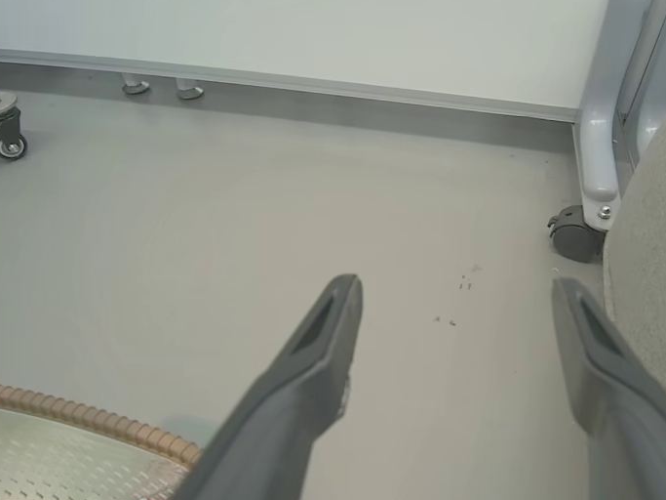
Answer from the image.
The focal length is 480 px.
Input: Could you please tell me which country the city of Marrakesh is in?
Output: Marrakesh is in Morocco.
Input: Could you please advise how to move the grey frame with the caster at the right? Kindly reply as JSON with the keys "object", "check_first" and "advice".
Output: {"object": "grey frame with a caster", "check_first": "whether the caster is locked", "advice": "Release any lock, then push the frame slowly and steadily, keeping clear of nearby objects."}
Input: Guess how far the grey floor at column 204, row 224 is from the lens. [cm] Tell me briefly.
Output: Approximately 58.9 cm.
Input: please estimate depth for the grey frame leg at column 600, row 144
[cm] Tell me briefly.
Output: About 49.9 cm.
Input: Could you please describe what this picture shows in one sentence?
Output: Two grey gripper fingers reach over a smooth grey floor with a few dark specks, with a white panel and a grey frame on a caster behind, and part of a brown-rimmed object at the lower left.
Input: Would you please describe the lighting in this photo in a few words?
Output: Soft, fairly even indoor lighting.
